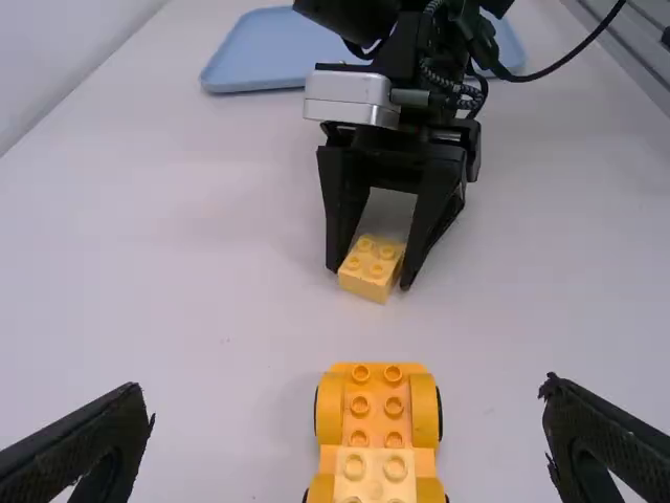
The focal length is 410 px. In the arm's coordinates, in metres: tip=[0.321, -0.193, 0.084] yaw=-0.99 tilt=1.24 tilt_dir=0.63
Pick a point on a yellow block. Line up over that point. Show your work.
Yellow block: at (371, 476)
Spot straight below the gripper: (381, 500)
Error right in the image ≈ -0.004 m
Error up in the image ≈ 0.009 m
Image right, in the arm's axes = (cos(yaw), sin(yaw)) = (cos(-0.99), sin(-0.99)) = (0.549, -0.836)
Image up, in the arm's axes = (-sin(yaw), cos(yaw)) = (0.836, 0.549)
Move = error right × image right + error up × image up = -0.004 × (0.549, -0.836) + 0.009 × (0.836, 0.549) = (0.005, 0.008) m
Target = tip + move = (0.321, -0.193) + (0.005, 0.008) = (0.326, -0.185) m
Length of the move = √(0.005² + 0.008²) = 0.009 m
Lined up to begin with (within 0.02 m)? 0.009 < 0.02, so yes
